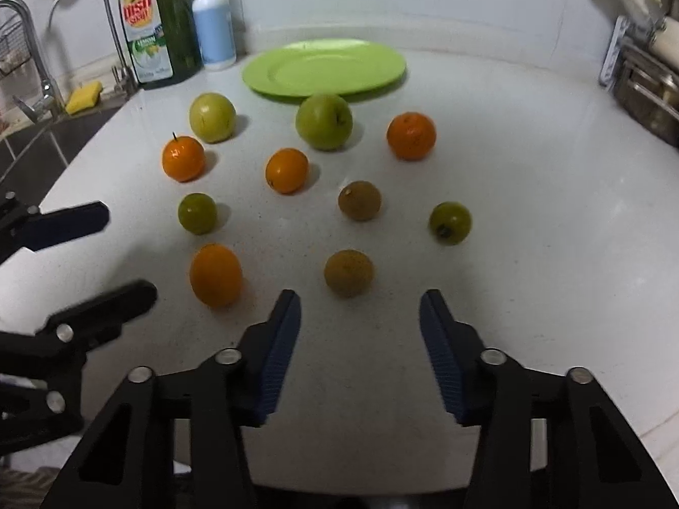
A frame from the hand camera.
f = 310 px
Of the green plate at (324, 67) and the green apple at (324, 121), the more distant from the viewpoint is the green plate.
The white counter at (534, 178) is at a depth of 25.5 cm.
The camera's distance to the brown fruit at (349, 272) comes out to 16.6 cm.
